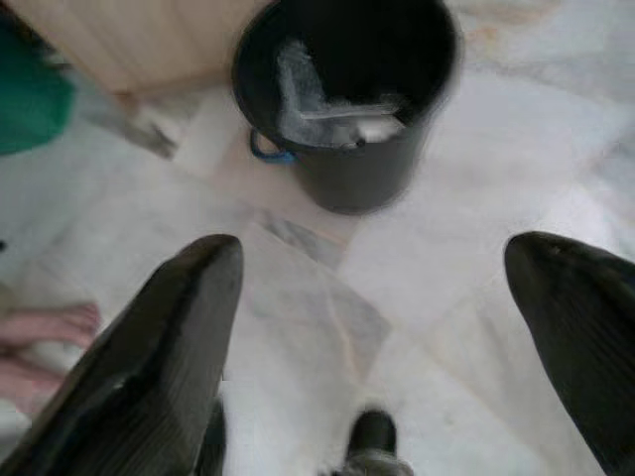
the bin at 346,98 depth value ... 74.9cm
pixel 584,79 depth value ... 78.6cm
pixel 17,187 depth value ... 94.0cm
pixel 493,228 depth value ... 72.2cm
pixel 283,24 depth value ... 57.9cm
